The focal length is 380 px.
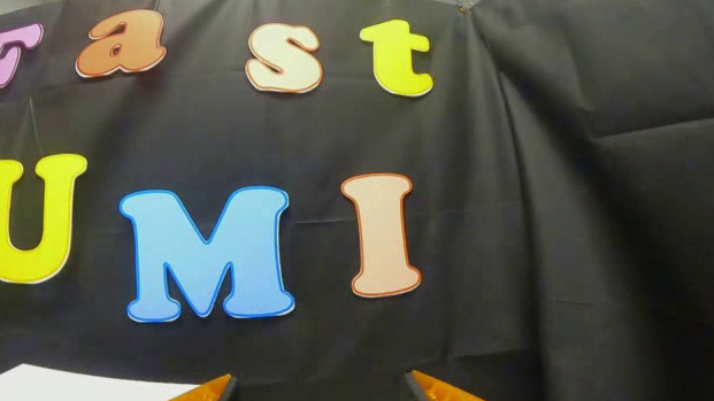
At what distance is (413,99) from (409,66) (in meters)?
0.112

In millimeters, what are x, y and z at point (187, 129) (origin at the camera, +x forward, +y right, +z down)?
(683, -341, -172)

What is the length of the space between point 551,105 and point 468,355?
646 mm

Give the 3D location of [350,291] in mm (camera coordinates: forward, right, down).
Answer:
(718, -12, 207)

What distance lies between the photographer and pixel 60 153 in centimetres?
57.6

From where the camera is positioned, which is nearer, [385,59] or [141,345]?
[141,345]

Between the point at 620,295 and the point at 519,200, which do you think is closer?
the point at 620,295

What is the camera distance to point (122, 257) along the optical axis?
23.20 inches

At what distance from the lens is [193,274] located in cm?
63.0

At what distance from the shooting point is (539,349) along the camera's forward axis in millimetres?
614

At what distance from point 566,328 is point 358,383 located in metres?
0.440

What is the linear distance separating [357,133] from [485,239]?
38.8cm

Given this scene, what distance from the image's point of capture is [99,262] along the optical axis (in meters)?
0.571

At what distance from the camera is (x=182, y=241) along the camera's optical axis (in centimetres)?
63.6

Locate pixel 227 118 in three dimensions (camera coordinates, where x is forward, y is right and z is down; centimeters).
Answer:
(71.4, -26.6, -19.7)

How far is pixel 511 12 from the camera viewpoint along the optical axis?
79.8 centimetres

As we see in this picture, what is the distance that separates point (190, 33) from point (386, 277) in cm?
78.2

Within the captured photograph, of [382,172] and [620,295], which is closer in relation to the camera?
[620,295]

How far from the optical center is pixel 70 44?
614mm

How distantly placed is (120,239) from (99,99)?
35.8cm

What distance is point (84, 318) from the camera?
0.535 meters
